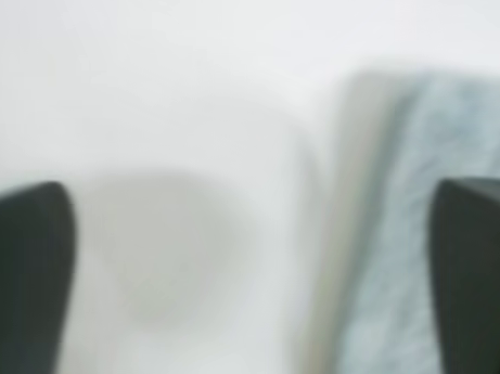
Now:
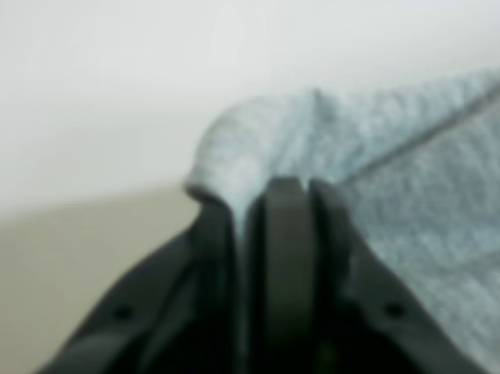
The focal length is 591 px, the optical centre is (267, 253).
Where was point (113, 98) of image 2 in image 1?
[214, 35]
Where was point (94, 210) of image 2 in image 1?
[172, 192]
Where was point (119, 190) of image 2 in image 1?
[210, 169]
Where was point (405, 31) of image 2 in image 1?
out of view
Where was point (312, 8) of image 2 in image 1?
out of view
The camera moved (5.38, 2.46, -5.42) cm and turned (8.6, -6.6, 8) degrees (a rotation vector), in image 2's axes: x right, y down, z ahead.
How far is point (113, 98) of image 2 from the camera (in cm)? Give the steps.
Match in image 1: (214, 35)
Lens distortion: small
Without the rotation = (214, 35) rotated by (-8.6, 6.6, -8) degrees = (261, 136)
Shift in x = 261 − 113 = 148 px
Pixels from centre = 261 − 267 = -6 px
Depth = (focal length × move right − pixels from centre × move ahead) / shift = (591 × 5.38 − (-6) × (-5.42)) / 148 = (3179.58 − 32.52) / 148 = 3147.06 / 148 = 21.3 cm
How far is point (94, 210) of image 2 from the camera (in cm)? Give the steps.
Match in image 1: (172, 192)
Lens distortion: small
Without the rotation = (172, 192) rotated by (-8.6, 6.6, -8) degrees = (240, 290)
Shift in x = 240 − 94 = 146 px
Pixels from centre = 240 − 267 = -27 px
Depth = (focal length × move right − pixels from centre × move ahead) / shift = (591 × 5.38 − (-27) × (-5.42)) / 146 = (3179.58 − 146.34) / 146 = 3033.24 / 146 = 20.8 cm
